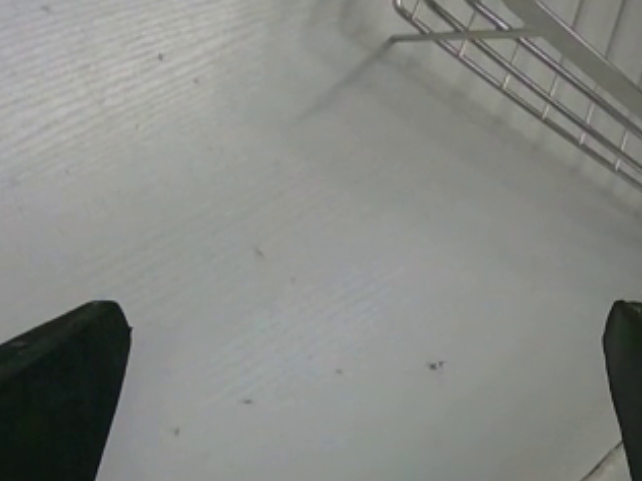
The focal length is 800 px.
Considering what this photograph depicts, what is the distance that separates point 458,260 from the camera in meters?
0.386

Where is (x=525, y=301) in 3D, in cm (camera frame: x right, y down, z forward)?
(10.7, 3.2, 40.9)

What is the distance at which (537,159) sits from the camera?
1.346 feet

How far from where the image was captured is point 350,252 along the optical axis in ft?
1.163

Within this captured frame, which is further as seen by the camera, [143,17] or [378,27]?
[378,27]

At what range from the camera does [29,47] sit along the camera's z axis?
0.940 ft

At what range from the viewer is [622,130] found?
1.454 feet

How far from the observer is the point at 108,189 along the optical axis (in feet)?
0.989

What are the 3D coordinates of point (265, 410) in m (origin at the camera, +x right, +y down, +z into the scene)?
(-0.023, 0.071, 0.336)

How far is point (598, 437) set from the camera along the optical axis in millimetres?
441

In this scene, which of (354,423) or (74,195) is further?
(354,423)

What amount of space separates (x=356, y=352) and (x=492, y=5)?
0.185 meters

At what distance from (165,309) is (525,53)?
22.5cm

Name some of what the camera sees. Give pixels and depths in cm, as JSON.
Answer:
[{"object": "rack", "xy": [630, 39], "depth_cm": 44.5}]

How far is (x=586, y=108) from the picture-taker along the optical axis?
0.429 m

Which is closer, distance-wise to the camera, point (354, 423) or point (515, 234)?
point (354, 423)

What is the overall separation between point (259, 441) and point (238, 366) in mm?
34

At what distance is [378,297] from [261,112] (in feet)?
0.325
